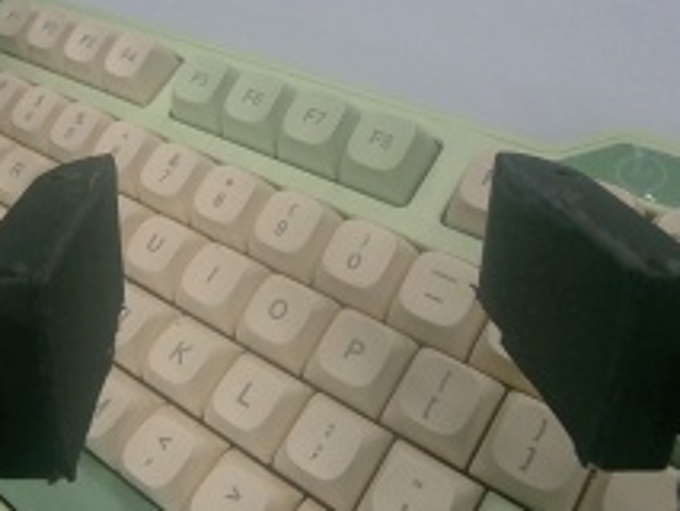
[INFO] measured depth of pixel <461, 292>: 0.143m
[INFO] pixel <544, 244> observed depth: 0.089m
[INFO] range to pixel <244, 458>: 0.139m
[INFO] pixel <614, 231> distance to camera: 0.081m
[INFO] pixel <579, 30> depth estimate: 0.223m
